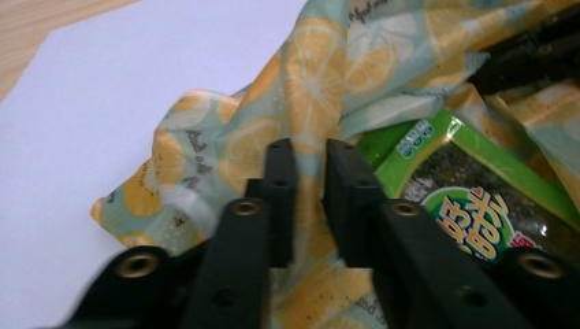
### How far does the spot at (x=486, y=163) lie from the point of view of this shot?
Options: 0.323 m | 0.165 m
0.165 m

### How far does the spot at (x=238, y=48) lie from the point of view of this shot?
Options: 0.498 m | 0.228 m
0.228 m

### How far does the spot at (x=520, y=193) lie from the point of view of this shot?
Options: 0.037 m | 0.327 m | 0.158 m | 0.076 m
0.158 m

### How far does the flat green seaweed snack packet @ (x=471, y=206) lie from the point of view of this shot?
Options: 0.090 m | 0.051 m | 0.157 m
0.157 m

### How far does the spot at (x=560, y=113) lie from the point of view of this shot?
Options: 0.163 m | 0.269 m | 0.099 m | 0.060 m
0.163 m

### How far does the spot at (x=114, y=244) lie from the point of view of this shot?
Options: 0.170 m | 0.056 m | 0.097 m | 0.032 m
0.170 m

